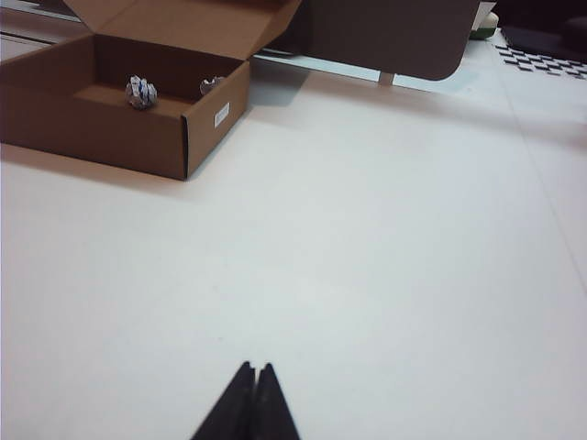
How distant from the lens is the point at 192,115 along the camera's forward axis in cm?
35.8

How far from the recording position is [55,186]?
0.357 m

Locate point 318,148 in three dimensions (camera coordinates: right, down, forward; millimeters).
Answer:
(23, -79, 472)

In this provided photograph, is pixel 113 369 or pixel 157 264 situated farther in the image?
pixel 157 264

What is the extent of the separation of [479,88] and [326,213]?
510mm

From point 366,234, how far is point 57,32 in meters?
0.661

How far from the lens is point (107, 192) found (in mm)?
358

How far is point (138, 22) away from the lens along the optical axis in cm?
55.0

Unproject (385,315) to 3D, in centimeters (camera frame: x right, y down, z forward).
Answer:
(5.9, 6.6, 28.5)

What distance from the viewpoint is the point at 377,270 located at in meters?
0.320

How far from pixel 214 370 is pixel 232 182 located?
0.198m

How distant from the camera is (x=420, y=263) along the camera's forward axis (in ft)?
1.094

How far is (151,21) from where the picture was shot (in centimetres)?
55.5

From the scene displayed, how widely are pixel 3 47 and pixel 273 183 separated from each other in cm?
51.5

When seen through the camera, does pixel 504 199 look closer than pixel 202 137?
No

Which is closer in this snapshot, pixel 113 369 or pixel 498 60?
pixel 113 369

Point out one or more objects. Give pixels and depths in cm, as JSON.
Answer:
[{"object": "paper box", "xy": [102, 137], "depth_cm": 36.8}]

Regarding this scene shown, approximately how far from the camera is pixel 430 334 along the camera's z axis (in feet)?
0.909
